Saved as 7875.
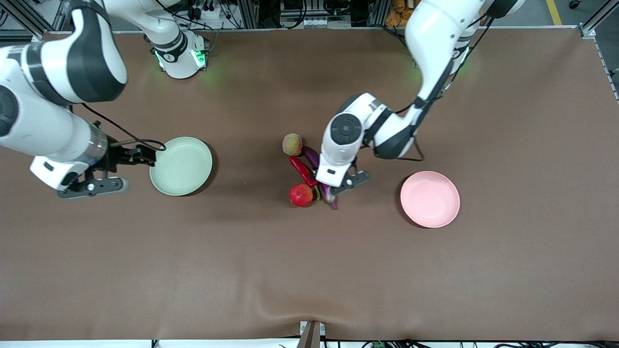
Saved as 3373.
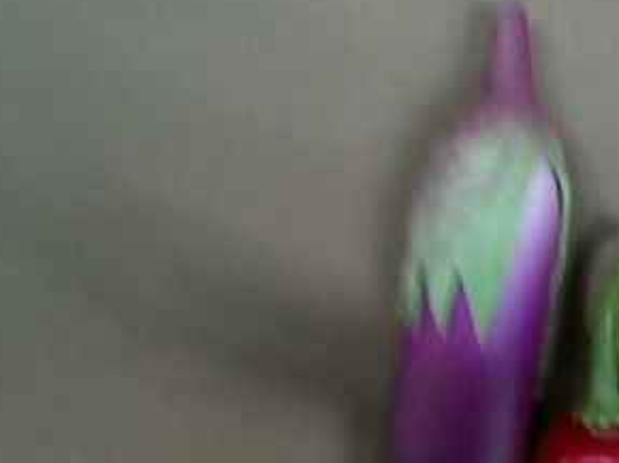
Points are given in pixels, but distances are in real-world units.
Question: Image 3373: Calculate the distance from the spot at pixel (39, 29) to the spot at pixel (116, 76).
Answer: 2.2 cm

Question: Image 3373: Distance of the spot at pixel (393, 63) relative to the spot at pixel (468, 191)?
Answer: 4.3 cm

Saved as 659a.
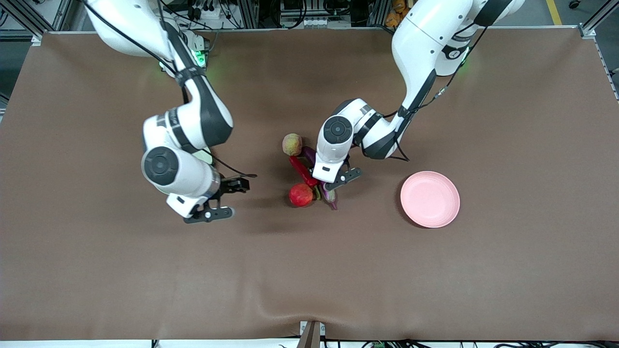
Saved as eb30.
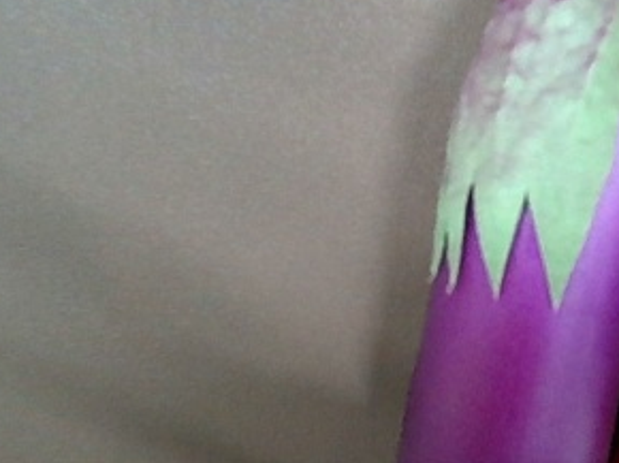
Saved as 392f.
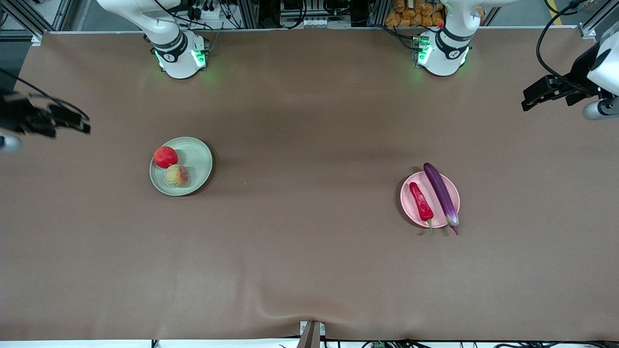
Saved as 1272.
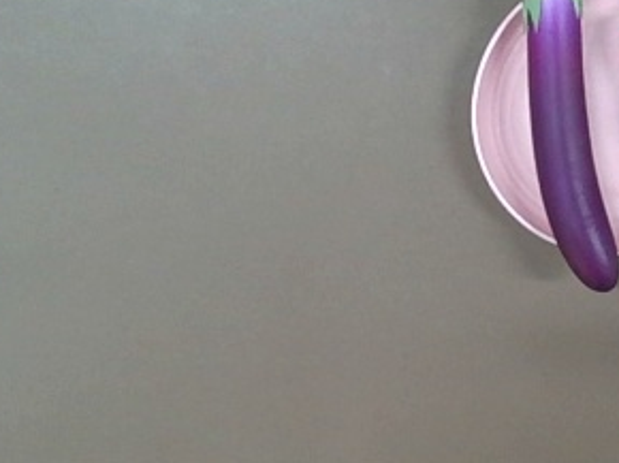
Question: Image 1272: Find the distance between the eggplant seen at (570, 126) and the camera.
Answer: 51.9 cm

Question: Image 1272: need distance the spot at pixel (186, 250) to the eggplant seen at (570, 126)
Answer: 30.4 cm

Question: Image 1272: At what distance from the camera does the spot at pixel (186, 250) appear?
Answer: 65.4 cm

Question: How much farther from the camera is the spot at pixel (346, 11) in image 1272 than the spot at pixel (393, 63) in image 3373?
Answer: 38.5 cm

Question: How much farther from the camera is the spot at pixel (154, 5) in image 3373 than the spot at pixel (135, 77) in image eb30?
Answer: 5.8 cm

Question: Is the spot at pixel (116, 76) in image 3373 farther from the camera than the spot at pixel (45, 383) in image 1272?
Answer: No

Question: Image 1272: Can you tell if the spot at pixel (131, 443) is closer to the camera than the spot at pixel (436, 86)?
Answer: No

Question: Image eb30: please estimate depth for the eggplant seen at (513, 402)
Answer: 12.3 cm

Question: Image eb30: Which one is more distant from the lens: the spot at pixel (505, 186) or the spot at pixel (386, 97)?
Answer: The spot at pixel (386, 97)

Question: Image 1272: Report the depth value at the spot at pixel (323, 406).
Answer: 65.7 cm

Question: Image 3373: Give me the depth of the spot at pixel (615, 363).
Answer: 19.8 cm

